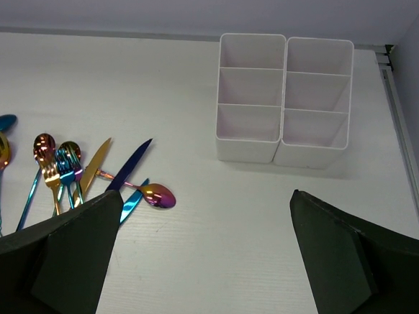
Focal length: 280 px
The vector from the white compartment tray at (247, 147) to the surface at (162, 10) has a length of 36.6 centimeters.
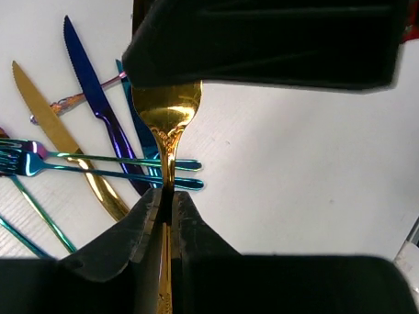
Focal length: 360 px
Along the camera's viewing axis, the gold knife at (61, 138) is 34.0 centimeters out.
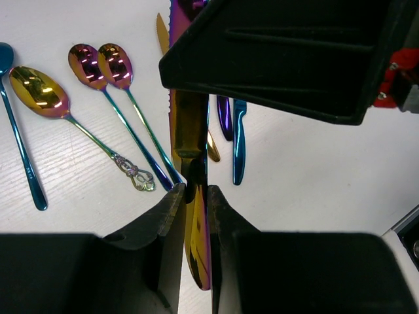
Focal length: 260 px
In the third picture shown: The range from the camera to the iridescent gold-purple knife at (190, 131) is 12.7 centimeters.
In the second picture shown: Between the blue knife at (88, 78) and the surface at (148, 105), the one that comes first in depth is the surface at (148, 105).
